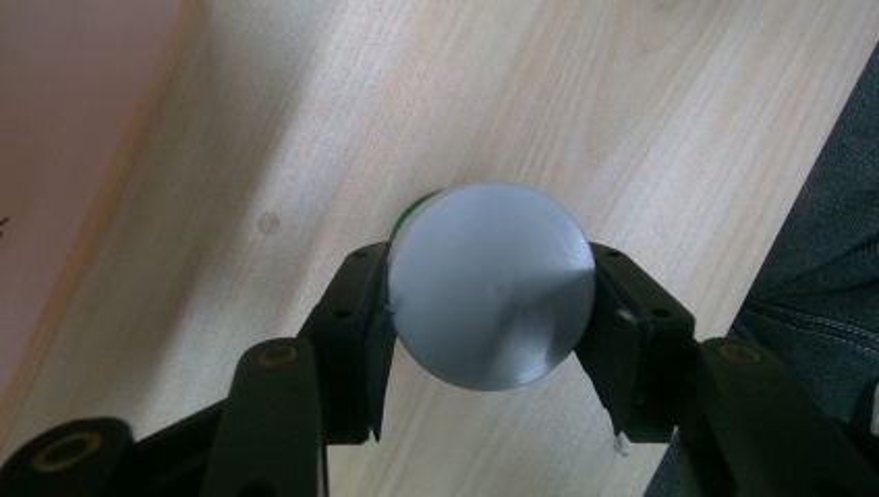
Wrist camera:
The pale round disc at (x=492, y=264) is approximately 4.0cm in width.
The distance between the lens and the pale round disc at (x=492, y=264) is 8.4cm.
